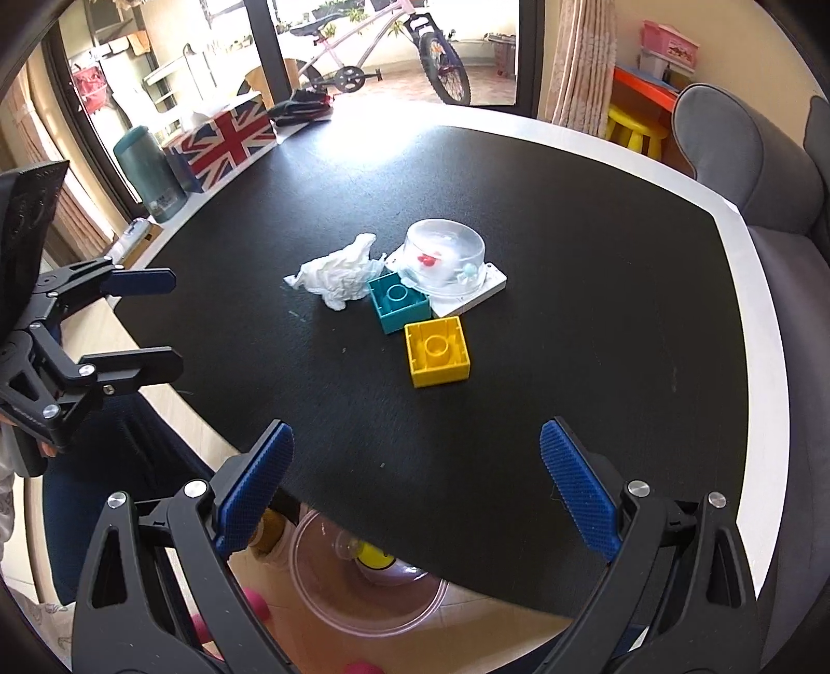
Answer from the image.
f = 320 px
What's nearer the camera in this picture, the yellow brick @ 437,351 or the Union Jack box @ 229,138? yellow brick
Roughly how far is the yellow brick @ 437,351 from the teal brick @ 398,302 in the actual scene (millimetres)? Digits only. 40
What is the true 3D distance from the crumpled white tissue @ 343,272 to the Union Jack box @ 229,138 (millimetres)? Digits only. 380
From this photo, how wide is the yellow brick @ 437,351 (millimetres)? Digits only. 33
